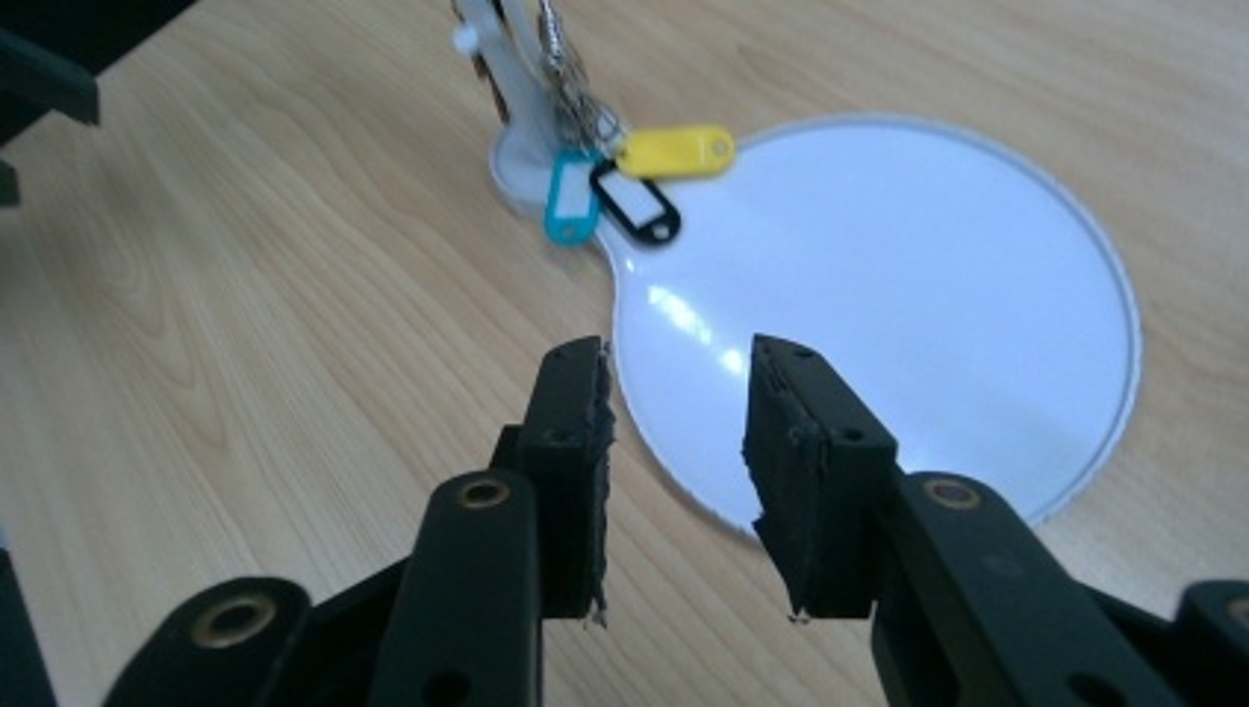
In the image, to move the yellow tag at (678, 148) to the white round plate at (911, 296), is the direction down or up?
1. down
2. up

1

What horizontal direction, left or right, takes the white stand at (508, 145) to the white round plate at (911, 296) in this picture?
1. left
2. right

2

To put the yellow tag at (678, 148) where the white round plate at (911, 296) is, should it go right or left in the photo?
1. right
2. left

1

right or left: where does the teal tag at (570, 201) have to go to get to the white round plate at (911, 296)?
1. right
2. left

1

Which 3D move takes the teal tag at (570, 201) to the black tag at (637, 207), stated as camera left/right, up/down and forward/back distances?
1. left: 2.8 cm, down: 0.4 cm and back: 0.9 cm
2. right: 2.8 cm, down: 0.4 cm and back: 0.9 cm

2

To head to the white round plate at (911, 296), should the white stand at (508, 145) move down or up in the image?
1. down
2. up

1

